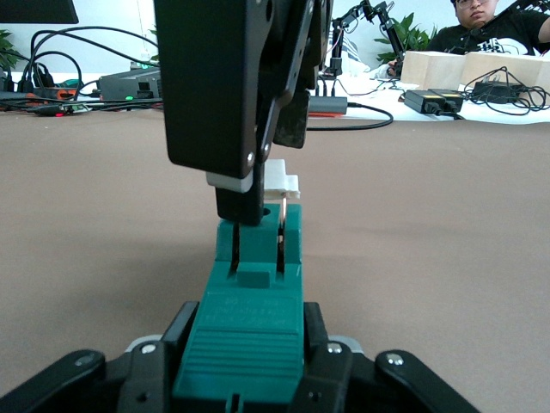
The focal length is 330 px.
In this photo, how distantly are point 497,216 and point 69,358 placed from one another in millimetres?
299

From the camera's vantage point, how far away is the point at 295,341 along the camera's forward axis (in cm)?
12.3

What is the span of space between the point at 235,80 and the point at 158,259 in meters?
0.151

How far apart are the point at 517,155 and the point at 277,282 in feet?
1.330

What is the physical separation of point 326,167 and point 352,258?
0.166 m

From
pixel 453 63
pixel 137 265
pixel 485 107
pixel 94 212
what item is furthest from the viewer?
pixel 453 63

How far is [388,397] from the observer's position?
10.2cm

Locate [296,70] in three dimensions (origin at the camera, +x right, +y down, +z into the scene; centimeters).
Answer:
(0.7, -5.5, 13.1)

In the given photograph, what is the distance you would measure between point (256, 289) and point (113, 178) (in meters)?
0.253

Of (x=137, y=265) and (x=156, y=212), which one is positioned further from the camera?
(x=156, y=212)

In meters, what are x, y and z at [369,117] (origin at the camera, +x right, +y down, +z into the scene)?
(0.162, -0.163, 0.583)

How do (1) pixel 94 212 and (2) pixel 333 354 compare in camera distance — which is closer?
(2) pixel 333 354

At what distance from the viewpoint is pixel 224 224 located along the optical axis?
0.163 metres

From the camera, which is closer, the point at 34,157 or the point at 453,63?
the point at 34,157

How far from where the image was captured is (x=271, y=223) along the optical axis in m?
0.162

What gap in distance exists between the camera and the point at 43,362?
149mm

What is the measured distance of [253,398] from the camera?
105 mm

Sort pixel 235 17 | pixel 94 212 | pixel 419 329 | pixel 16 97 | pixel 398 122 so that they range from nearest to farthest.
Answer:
1. pixel 235 17
2. pixel 419 329
3. pixel 94 212
4. pixel 398 122
5. pixel 16 97

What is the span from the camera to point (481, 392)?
138 millimetres

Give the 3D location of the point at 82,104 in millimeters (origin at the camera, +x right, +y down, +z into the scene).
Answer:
(-351, -190, 595)

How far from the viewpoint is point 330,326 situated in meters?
0.168

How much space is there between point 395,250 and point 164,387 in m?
0.179

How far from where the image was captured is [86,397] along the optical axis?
4.00 inches
